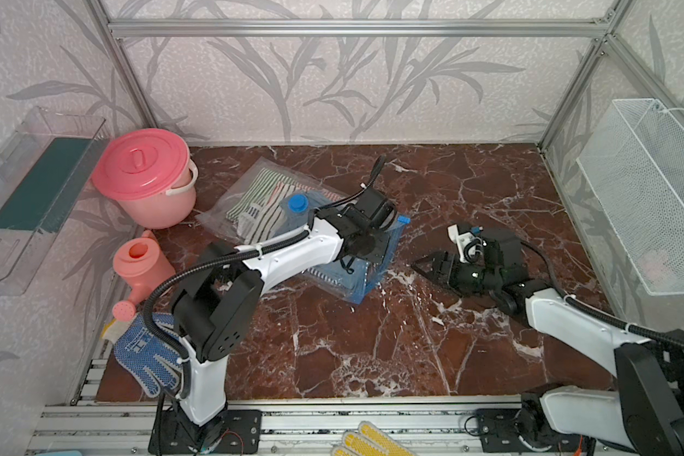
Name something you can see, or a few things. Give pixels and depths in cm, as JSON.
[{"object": "pink bucket with lid", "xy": [151, 173], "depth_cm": 91.4}, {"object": "white wire mesh basket", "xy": [673, 230], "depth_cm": 78.8}, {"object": "pink watering can", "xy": [142, 260], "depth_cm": 85.6}]
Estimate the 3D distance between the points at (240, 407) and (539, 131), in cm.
110.2
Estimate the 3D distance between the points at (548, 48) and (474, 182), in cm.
39.3
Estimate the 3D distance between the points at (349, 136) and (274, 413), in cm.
77.4
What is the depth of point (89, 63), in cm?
92.7
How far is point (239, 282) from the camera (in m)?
0.485
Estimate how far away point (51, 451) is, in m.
0.734
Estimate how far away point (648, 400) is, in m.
0.422
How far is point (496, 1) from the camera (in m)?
0.938
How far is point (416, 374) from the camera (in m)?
0.821
